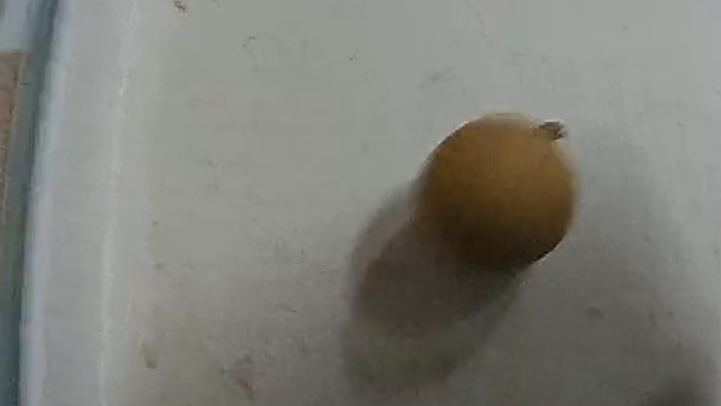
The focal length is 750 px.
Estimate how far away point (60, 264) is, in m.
0.124
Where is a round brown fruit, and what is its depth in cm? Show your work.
Pixel: (501, 190)
Edge pixels: (419, 192), (574, 192)
Size in the image = 574 - 419 = 155 px
Actual size ≈ 2.5 cm
Depth = focal length · actual size / size in the image = 750 · 2.5 / 155 = 12.1 cm
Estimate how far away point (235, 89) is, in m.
0.145
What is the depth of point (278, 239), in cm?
14.0
